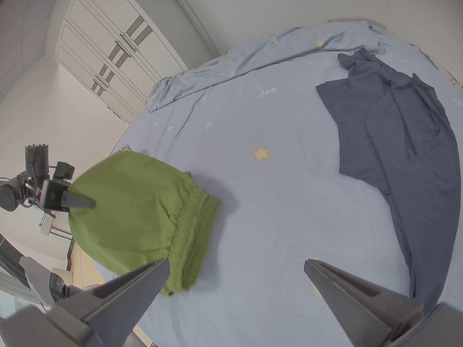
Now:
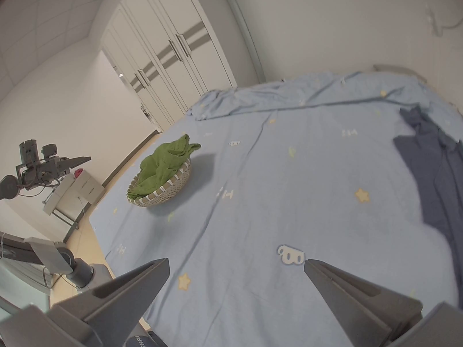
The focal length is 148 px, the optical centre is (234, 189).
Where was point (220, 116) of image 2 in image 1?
[167, 103]
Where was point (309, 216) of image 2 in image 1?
[208, 183]
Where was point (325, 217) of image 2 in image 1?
[220, 182]
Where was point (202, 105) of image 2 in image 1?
[154, 96]
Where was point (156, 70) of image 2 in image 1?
[111, 71]
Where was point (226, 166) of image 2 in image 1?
[160, 151]
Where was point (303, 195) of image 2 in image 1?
[207, 165]
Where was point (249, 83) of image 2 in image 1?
[199, 63]
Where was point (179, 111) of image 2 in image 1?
[142, 104]
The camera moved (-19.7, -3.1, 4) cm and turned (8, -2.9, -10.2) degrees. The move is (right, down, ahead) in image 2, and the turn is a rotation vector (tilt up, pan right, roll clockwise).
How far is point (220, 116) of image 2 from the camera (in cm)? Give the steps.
Match in image 1: (167, 103)
Lens distortion: too large to triangulate
Estimated depth ≈ 82.7 cm
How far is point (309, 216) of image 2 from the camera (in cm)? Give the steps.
Match in image 1: (208, 183)
Lens distortion: too large to triangulate
Estimated depth ≈ 28.2 cm
